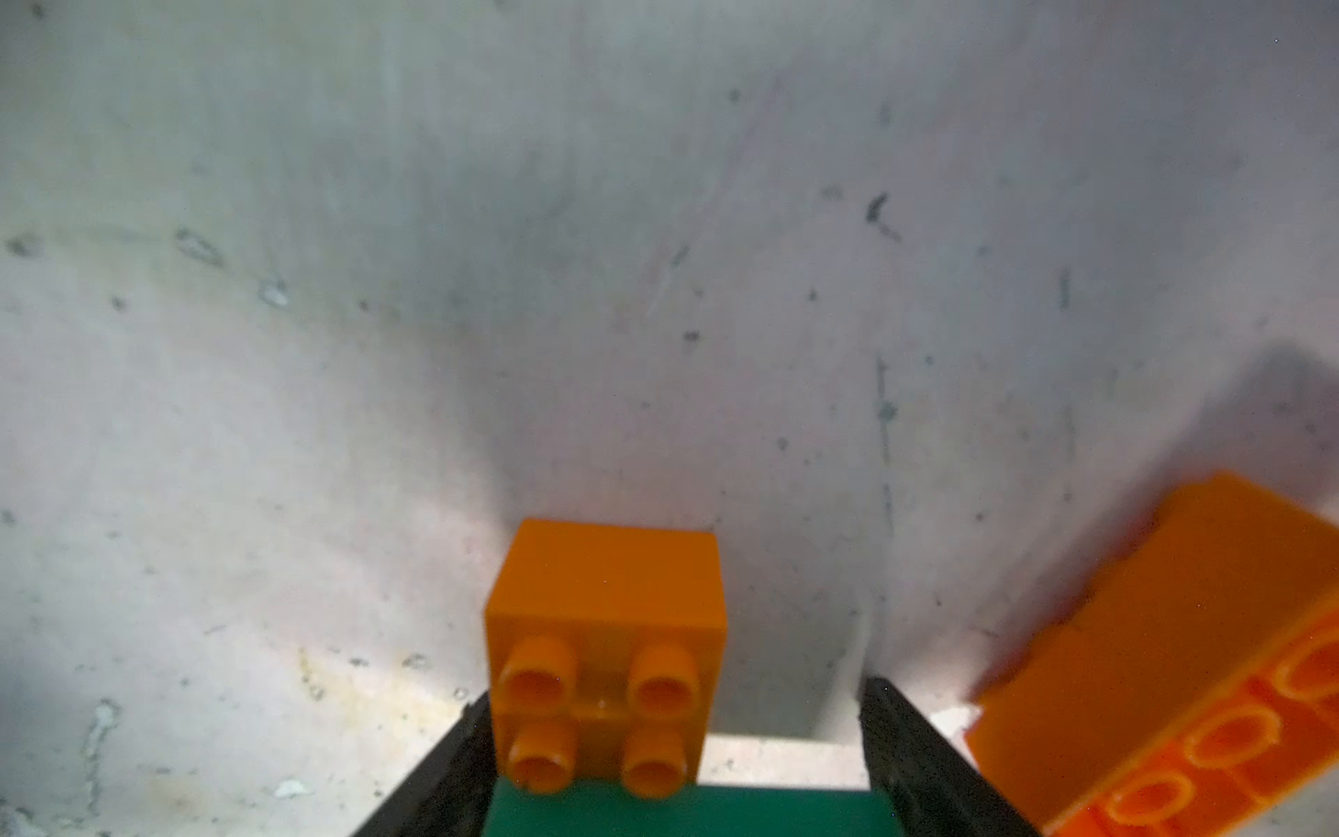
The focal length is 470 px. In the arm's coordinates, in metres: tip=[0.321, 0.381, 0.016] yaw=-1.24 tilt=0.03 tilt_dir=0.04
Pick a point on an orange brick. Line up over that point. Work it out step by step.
Orange brick: pixel (609, 579)
Going straight down, the gripper lands at: (679, 691)
Error right in the picture ~ -0.011 m
Error up in the picture ~ 0.039 m
Picture right, in the arm's axes = (cos(yaw), sin(yaw)) = (cos(-1.24), sin(-1.24)) = (0.325, -0.946)
Picture up, in the arm's axes = (-sin(yaw), cos(yaw)) = (0.946, 0.325)
Move = error right * picture right + error up * picture up = -0.011 * (0.325, -0.946) + 0.039 * (0.946, 0.325) = (0.033, 0.023) m
Target = tip + move = (0.321, 0.381) + (0.033, 0.023) = (0.354, 0.404) m
Length of the move = sqrt(0.033**2 + 0.023**2) = 0.040 m
Lined up before the move (within 0.02 m)? 0.040 >= 0.02, so no
